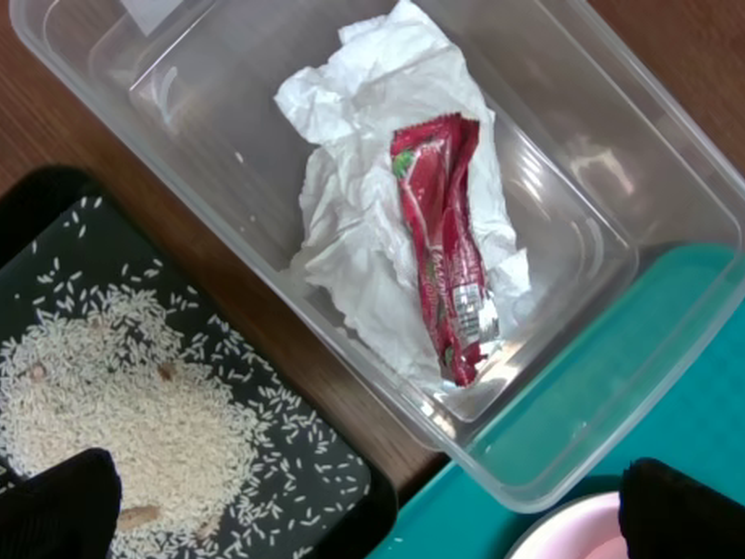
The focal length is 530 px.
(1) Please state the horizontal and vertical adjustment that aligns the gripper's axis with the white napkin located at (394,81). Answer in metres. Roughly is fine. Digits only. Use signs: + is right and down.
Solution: [0.01, -0.05]
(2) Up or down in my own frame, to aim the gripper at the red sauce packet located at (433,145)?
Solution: up
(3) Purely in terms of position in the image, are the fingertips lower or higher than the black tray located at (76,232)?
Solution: Lower
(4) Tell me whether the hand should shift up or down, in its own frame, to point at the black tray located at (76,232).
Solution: down
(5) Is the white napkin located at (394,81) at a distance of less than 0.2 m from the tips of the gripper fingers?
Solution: No
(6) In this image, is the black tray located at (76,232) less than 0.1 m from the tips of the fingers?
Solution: No
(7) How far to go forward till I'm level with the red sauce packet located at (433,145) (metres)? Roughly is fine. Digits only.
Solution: 0.21
